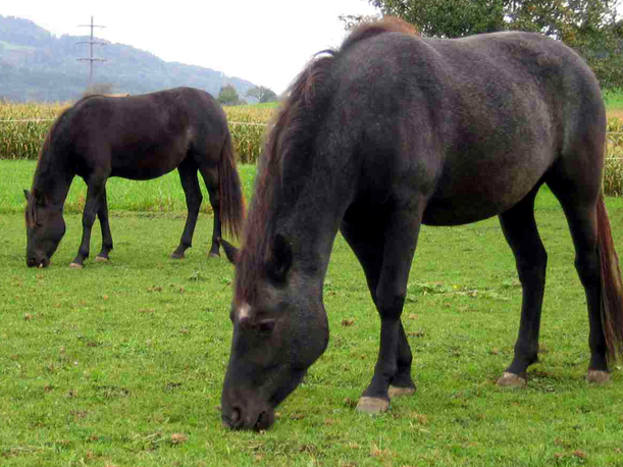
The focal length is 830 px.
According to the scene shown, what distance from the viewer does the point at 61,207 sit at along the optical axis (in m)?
10.7

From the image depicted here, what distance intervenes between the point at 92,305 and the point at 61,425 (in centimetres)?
375

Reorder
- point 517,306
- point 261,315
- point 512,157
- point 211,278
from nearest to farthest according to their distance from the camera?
point 261,315 → point 512,157 → point 517,306 → point 211,278

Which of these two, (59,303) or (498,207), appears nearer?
(498,207)

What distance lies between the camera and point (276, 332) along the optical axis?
405 centimetres

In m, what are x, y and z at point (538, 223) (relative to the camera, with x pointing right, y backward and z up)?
(4.12, -15.08, 0.18)

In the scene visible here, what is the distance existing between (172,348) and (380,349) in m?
2.06

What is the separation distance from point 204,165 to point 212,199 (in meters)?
0.52

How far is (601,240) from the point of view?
5539 mm

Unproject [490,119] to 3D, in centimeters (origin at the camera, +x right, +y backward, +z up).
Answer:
(103, -478, 65)

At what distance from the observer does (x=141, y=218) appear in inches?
629

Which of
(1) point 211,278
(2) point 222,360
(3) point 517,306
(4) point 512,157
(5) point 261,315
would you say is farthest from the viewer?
(1) point 211,278

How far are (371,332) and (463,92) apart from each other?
2555 mm

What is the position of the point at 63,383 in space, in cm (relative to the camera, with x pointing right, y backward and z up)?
(-150, -504, -91)

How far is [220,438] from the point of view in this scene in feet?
13.0

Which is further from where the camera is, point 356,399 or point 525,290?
point 525,290

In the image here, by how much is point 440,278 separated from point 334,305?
7.01 ft

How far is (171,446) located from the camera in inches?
154

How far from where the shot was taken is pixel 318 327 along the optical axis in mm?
4102

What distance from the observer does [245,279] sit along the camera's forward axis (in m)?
4.03

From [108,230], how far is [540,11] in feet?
58.7

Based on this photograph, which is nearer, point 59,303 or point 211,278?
point 59,303

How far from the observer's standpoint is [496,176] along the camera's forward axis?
4.82 m
